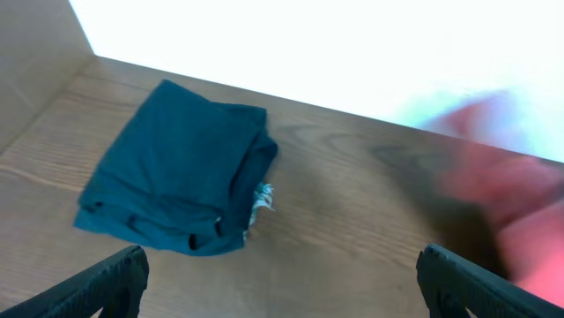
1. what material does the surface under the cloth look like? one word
Wood
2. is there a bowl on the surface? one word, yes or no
No
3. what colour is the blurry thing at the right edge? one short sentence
It's a pinkish red.
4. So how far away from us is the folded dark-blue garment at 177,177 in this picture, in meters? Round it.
The folded dark-blue garment at 177,177 sits about 0.43 m away.
